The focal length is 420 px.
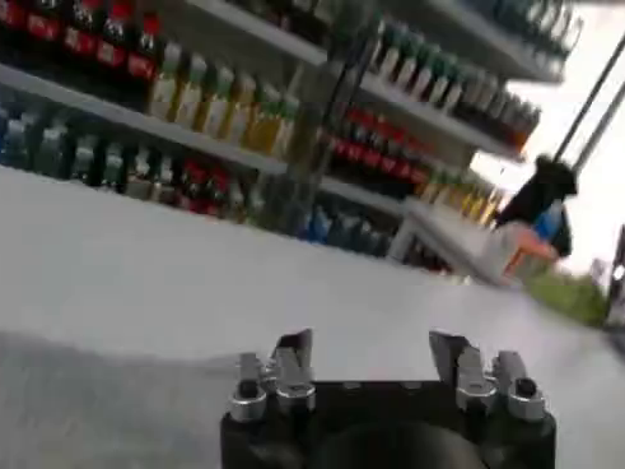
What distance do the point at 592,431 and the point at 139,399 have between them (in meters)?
0.506

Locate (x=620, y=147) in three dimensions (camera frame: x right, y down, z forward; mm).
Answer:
(2005, -570, 2561)

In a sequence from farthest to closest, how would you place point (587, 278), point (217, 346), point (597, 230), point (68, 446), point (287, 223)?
point (597, 230) → point (287, 223) → point (587, 278) → point (217, 346) → point (68, 446)

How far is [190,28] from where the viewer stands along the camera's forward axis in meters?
1.443

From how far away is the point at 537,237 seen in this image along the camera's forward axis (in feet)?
3.589

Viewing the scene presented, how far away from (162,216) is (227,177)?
3.037ft

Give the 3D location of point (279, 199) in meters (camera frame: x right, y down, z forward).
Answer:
(-0.106, -0.115, 1.406)

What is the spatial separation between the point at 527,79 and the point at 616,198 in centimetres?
161.1

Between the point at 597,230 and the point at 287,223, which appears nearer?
the point at 287,223

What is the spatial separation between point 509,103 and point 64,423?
172.7cm

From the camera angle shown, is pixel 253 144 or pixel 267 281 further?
pixel 253 144

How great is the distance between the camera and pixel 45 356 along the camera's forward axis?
278mm

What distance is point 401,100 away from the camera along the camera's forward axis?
139.7cm

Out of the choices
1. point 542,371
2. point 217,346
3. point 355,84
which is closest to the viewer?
point 217,346

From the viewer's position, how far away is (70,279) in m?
0.355

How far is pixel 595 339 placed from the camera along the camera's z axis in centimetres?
82.2

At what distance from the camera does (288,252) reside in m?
0.582

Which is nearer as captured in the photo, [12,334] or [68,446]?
[68,446]

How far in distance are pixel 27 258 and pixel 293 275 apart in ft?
0.878

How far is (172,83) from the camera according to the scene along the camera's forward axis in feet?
3.895

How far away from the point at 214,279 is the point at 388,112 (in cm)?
149.2

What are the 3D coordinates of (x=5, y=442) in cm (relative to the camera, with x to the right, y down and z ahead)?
(-15.3, 10.5, 22.3)

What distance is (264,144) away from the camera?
1.344 m
